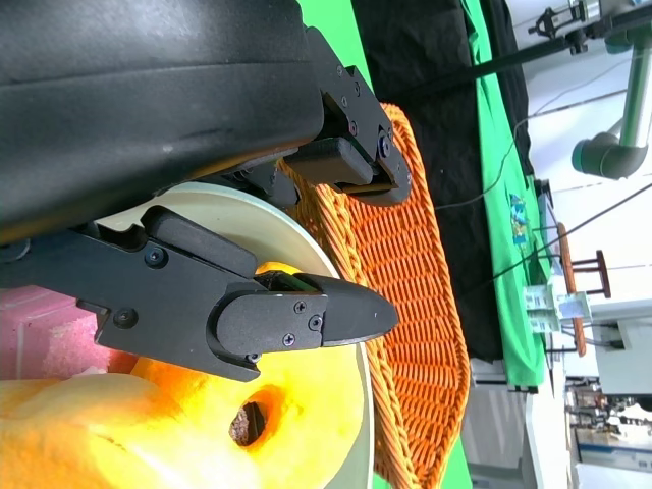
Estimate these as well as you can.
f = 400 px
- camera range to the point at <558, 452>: 45.4 inches
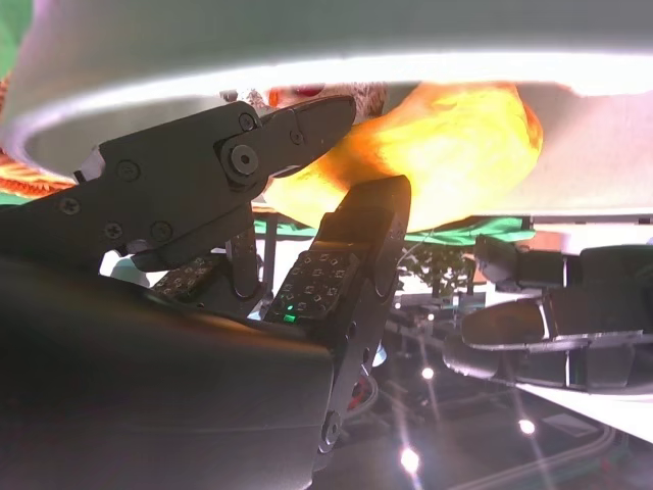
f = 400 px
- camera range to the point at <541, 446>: 136.9 inches
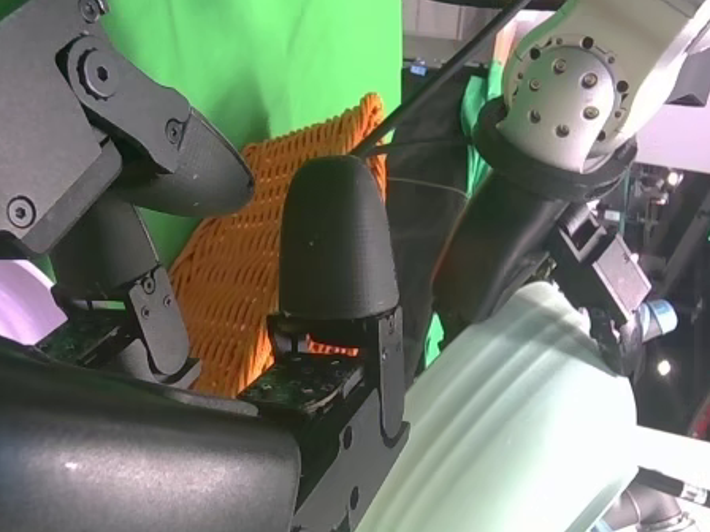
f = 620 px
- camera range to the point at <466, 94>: 49.5 inches
